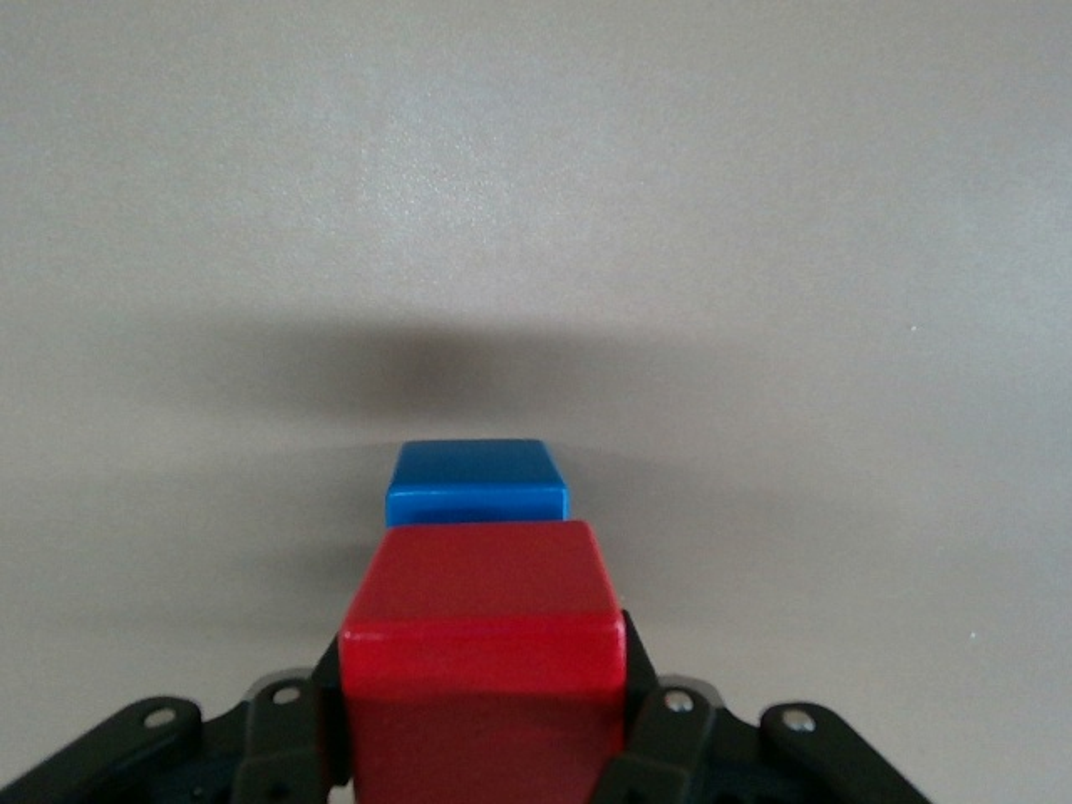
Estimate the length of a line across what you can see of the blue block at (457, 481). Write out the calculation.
Physical size ≈ 4.8 cm
Opposite edges: (391, 484), (561, 477)
Size in pixels = √((561 - 391)² + (484 - 477)²) = 170 px
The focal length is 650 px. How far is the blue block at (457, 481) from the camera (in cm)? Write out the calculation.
Distance from the camera = focal length · physical size / size in pixels = 650 · 4.8 / 170 = 18.4 cm
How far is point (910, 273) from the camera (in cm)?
22.8
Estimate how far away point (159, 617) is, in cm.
22.0
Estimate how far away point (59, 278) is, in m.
0.20
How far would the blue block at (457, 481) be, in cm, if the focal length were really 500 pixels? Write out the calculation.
Distance from the camera = focal length · physical size / size in pixels = 500 · 4.8 / 170 = 14.1 cm
